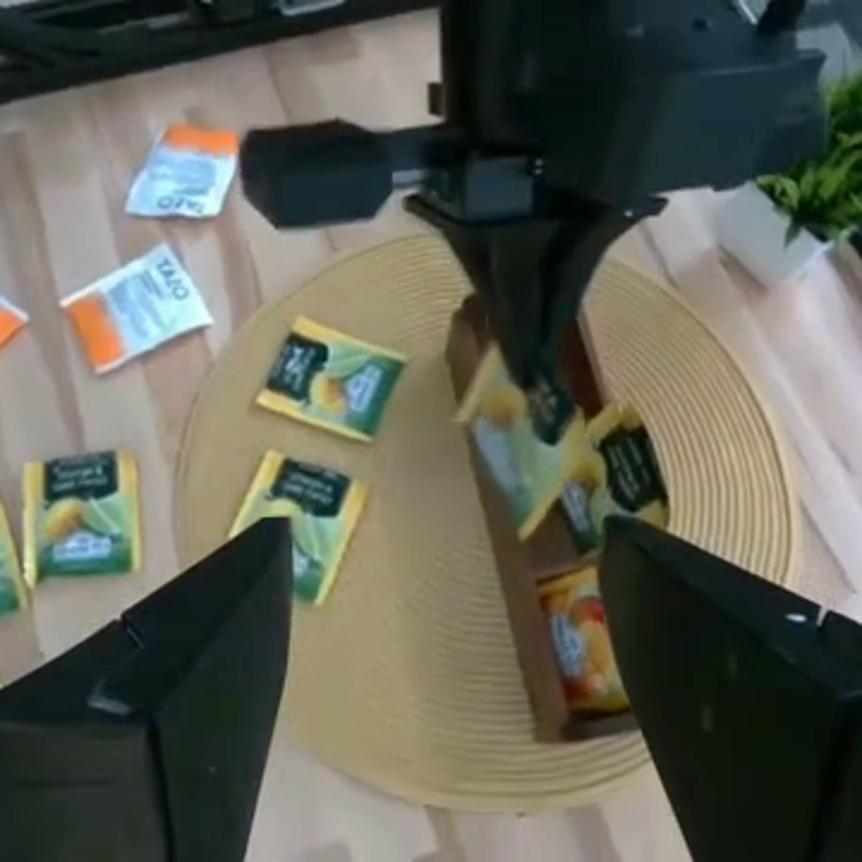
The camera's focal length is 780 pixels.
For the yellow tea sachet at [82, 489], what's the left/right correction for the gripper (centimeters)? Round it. left: 19 centimeters
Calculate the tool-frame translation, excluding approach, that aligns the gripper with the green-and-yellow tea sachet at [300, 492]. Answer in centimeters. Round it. left: 6 centimeters; down: 14 centimeters
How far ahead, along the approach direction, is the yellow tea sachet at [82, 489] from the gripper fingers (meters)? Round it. 0.32 meters
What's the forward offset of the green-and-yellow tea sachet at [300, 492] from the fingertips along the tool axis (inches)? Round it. 13 inches
